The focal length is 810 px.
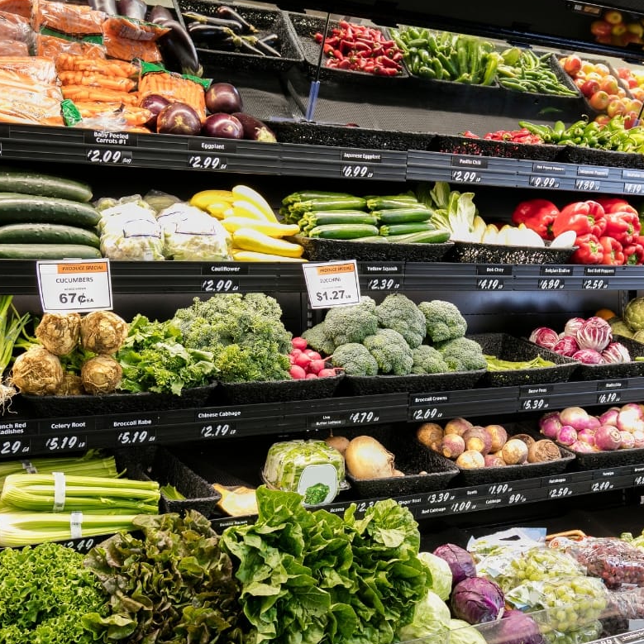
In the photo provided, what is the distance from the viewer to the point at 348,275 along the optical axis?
2907 millimetres

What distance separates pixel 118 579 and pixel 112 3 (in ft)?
6.46

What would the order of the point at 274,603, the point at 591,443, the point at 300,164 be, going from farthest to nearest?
the point at 591,443, the point at 300,164, the point at 274,603

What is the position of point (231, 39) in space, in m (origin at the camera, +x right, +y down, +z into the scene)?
(-0.34, -1.06, 3.08)

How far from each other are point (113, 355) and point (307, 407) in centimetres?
69

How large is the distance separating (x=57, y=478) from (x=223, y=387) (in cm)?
58

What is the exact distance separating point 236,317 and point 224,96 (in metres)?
0.79

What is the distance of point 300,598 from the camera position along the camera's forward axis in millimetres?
1964

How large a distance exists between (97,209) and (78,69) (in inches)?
18.2

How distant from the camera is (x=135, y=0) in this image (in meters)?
2.91

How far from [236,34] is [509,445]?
196 centimetres

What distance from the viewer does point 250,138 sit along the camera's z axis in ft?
9.38

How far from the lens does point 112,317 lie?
247cm

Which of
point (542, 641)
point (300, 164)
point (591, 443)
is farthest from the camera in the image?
point (591, 443)

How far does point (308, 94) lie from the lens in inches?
125

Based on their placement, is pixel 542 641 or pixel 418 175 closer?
pixel 542 641

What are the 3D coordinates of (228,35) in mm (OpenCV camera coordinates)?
(-350, -1079, 3080)

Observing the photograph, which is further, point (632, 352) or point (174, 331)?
point (632, 352)

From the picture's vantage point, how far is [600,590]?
2.59 meters

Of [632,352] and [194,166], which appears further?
[632,352]

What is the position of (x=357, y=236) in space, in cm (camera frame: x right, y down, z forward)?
(13, -32, 303)

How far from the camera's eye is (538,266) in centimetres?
336

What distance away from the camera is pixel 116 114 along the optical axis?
269cm
